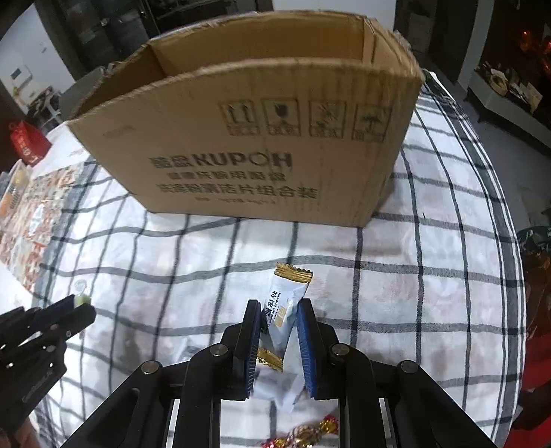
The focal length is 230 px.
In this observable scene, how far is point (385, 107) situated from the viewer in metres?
0.09

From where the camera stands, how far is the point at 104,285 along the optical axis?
0.695 feet

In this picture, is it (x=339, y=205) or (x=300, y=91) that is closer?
(x=300, y=91)

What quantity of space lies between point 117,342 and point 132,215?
153 millimetres

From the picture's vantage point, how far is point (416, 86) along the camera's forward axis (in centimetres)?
7.3

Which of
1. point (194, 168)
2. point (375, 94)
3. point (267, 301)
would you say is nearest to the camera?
point (375, 94)

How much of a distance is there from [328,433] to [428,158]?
311mm

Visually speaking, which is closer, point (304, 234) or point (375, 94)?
point (375, 94)

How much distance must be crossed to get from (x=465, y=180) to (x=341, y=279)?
0.21 meters

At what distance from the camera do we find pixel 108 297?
0.20 m

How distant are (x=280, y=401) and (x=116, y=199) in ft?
1.03

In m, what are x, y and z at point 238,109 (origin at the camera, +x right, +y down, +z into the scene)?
(-0.018, -0.057, 0.103)

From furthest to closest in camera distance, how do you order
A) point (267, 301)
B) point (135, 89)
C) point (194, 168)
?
point (135, 89) > point (194, 168) > point (267, 301)

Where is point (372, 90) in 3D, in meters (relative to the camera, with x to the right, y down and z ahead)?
(0.041, -0.058, 0.081)

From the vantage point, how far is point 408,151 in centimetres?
24.2

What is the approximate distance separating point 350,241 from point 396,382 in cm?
14.9

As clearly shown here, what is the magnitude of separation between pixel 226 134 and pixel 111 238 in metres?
0.23

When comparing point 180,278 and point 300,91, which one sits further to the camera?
point 180,278

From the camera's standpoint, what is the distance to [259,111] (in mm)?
103

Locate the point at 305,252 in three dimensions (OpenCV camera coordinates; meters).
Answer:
(0.026, 0.025, 0.201)

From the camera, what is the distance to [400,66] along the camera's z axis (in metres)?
0.09

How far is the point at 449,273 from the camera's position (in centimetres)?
17.1

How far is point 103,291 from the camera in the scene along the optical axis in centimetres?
20.8
